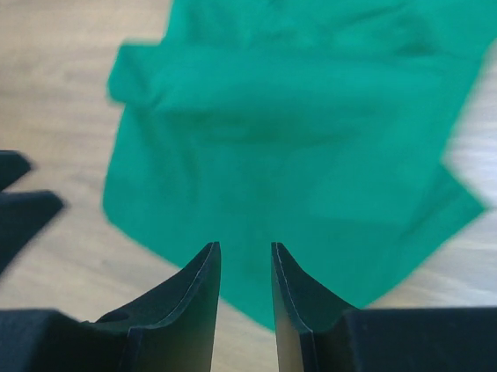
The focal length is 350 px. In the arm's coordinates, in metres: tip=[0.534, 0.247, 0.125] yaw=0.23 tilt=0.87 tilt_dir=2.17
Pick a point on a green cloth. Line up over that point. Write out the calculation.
Green cloth: at (288, 119)
Going straight down, the gripper lands at: (305, 222)
Gap right in the image ~ -0.011 m
Gap up in the image ~ 0.071 m
Image right, in the arm's axes = (cos(yaw), sin(yaw)) = (cos(0.23), sin(0.23)) = (0.974, 0.228)
Image up, in the arm's axes = (-sin(yaw), cos(yaw)) = (-0.228, 0.974)
Move = gap right * image right + gap up * image up = -0.011 * (0.974, 0.228) + 0.071 * (-0.228, 0.974) = (-0.027, 0.067) m
Goal = tip + move = (0.534, 0.247) + (-0.027, 0.067) = (0.507, 0.314) m
Distance to move = sqrt((-0.027)**2 + 0.067**2) = 0.072 m
Already lined up (within 0.02 m)? 0.072 >= 0.02, so no
